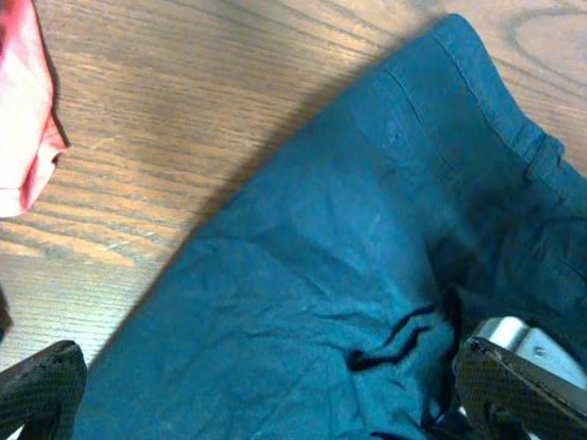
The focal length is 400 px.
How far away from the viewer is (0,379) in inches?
2.64

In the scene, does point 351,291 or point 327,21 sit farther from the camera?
point 327,21

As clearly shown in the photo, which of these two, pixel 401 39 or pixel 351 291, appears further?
pixel 401 39

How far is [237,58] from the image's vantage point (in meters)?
0.302

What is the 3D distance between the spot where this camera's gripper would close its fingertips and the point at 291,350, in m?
0.209

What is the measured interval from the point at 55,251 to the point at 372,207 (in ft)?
0.743

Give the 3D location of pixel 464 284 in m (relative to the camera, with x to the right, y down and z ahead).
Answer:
(0.143, 0.054, 0.341)

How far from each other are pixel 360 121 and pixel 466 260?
15.1 cm

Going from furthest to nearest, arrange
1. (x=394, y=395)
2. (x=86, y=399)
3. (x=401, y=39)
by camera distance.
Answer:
(x=401, y=39)
(x=394, y=395)
(x=86, y=399)

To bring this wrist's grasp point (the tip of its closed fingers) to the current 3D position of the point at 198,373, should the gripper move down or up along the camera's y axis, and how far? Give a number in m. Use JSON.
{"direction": "down", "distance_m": 0.074}

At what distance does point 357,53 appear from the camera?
1.086 feet

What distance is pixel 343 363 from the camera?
30.5 cm

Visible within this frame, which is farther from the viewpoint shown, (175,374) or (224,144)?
(224,144)

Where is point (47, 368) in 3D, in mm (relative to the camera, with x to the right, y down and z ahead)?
(-49, 30, 76)

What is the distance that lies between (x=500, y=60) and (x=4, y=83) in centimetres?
39.7

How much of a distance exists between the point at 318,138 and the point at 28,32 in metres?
0.208

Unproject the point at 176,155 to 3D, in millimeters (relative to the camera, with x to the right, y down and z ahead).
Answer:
(-85, -47, 284)

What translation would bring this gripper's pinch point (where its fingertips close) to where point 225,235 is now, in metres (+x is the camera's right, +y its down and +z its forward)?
(-0.043, -0.023, 0.187)

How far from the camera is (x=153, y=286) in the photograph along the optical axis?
0.273 meters

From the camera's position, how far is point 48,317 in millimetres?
253

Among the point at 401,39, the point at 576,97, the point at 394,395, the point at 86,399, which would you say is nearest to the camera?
the point at 86,399

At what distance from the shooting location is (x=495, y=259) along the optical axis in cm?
35.1

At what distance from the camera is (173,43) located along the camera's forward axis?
0.289m

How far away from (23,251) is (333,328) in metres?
0.223

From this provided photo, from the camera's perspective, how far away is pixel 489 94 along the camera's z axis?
1.144ft

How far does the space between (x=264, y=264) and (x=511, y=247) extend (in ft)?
0.729

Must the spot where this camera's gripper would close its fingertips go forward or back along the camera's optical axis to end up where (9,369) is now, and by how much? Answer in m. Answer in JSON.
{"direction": "back", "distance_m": 0.024}
